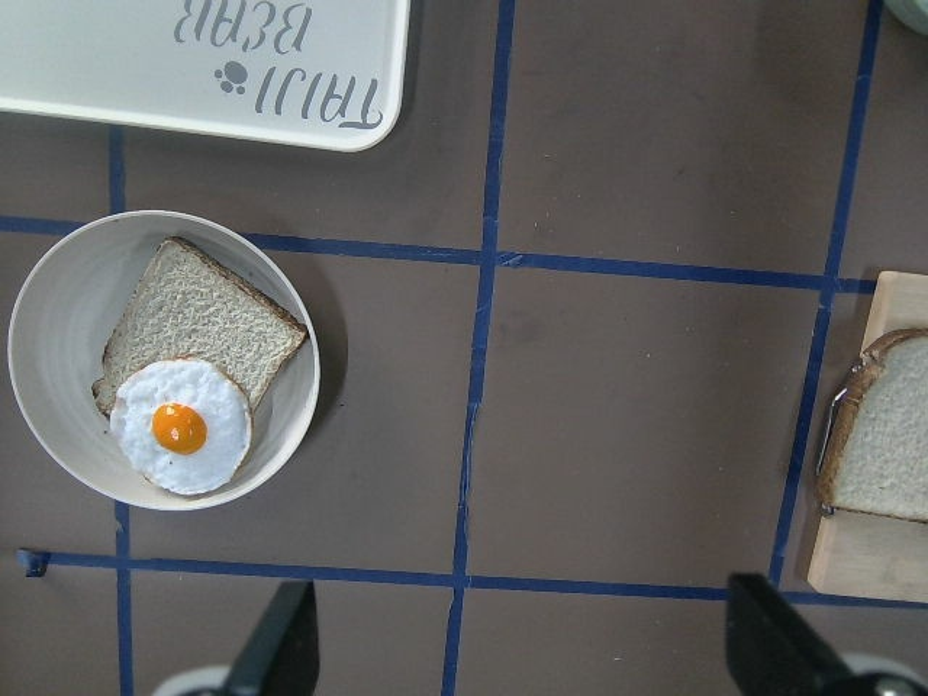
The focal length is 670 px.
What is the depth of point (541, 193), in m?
0.447
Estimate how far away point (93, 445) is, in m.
0.462
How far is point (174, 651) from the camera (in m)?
0.507
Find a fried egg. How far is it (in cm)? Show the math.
Location: (181, 416)
Edges: (133, 374), (232, 473)
Apparent size = √((232 - 133)² + (473 - 374)²) = 140 px
Physical size ≈ 9.1 cm
Depth = focal length × physical size / apparent size = 670 × 9.1 / 140 = 43.5 cm
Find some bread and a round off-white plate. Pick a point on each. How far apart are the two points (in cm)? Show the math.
Bread: pixel (875, 464), depth ≈ 46.1 cm
Round off-white plate: pixel (76, 293), depth ≈ 44.1 cm
Offset across the image ≈ 54.8 cm
Depth offset = 46.1 - 44.1 = 2.0 cm
Total distance = √(offset across the image² + depth offset²) = √(54.8² + 2.0²) = 54.8 cm
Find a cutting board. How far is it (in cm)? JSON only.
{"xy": [864, 554], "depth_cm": 48.9}
